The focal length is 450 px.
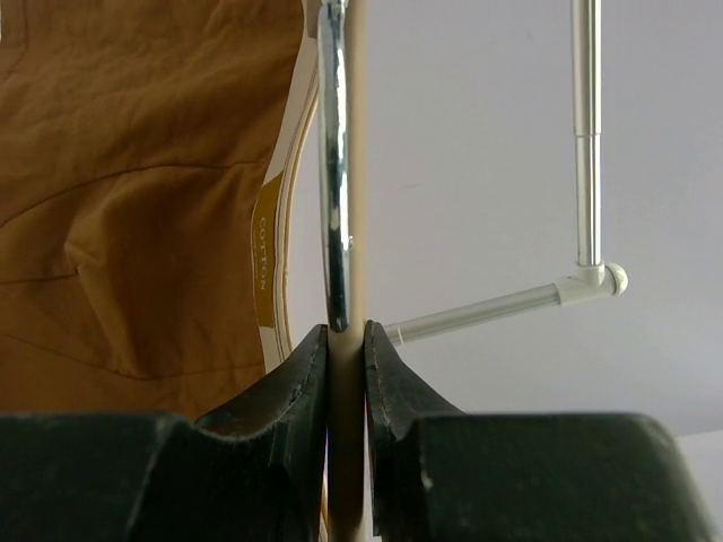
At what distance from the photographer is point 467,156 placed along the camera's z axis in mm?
591

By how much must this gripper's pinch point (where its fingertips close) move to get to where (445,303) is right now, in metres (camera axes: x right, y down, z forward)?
(0.130, 0.025, 0.530)

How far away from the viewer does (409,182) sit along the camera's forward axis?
60.6cm

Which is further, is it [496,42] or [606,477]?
[496,42]

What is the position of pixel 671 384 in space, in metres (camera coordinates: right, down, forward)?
(0.504, 0.180, 0.722)

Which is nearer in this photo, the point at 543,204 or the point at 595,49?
the point at 595,49

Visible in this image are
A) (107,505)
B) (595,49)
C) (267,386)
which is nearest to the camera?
(107,505)

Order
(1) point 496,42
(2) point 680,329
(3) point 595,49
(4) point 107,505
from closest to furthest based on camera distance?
(4) point 107,505 → (3) point 595,49 → (1) point 496,42 → (2) point 680,329

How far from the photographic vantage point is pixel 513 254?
2.117ft

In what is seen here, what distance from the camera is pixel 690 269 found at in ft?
2.112

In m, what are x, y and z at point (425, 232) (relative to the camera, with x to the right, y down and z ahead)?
(0.087, -0.060, 0.633)

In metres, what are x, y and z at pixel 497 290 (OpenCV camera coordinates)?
(0.200, 0.025, 0.668)

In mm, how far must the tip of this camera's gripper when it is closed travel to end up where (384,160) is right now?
477

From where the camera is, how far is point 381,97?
0.564 m

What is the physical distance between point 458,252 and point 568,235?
15.7 cm

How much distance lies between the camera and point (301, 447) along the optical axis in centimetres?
7.6

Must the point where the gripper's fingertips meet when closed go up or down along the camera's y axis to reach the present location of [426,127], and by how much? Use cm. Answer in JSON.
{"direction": "up", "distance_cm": 21.0}

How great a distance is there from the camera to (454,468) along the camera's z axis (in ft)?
0.104

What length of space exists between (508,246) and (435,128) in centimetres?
19.9

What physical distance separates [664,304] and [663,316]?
0.071 feet

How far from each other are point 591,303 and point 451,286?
215 mm

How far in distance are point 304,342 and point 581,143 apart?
32.6 cm

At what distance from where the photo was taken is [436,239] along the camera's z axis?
0.637 metres

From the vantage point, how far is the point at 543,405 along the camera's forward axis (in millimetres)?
745

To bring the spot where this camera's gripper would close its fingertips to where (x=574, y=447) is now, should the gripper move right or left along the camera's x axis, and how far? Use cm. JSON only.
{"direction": "right", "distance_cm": 2.1}

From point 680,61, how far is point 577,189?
32.4 cm
